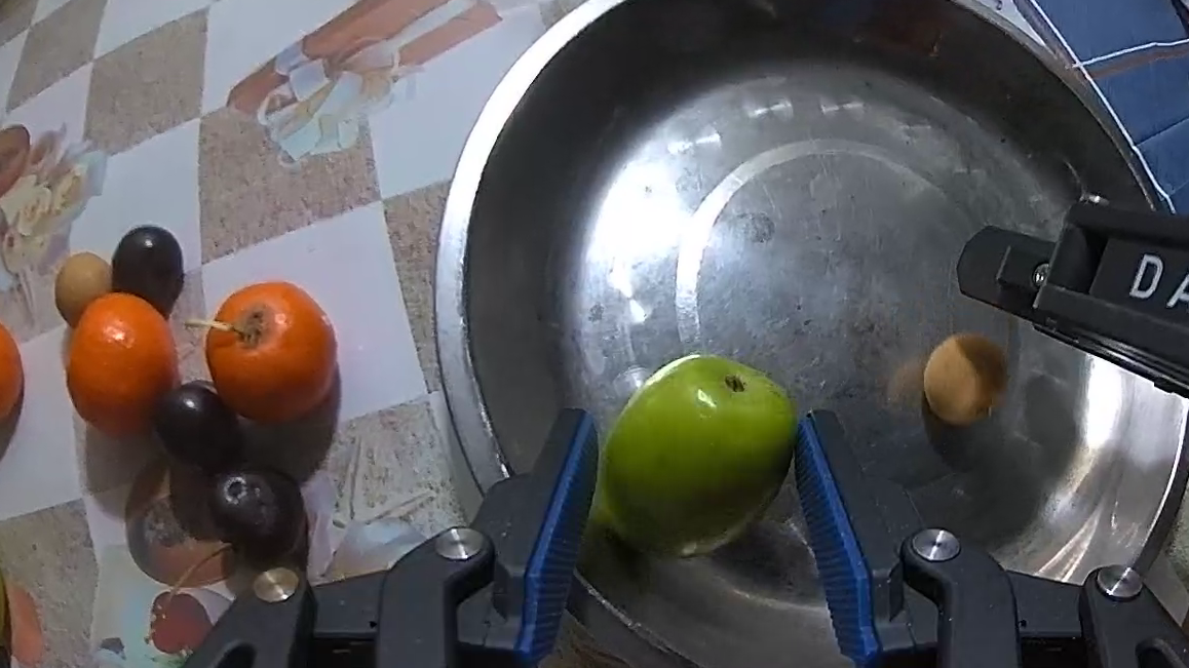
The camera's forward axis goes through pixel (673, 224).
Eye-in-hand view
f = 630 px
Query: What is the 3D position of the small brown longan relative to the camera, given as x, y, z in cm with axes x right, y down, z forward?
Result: (7.5, 3.4, 15.9)
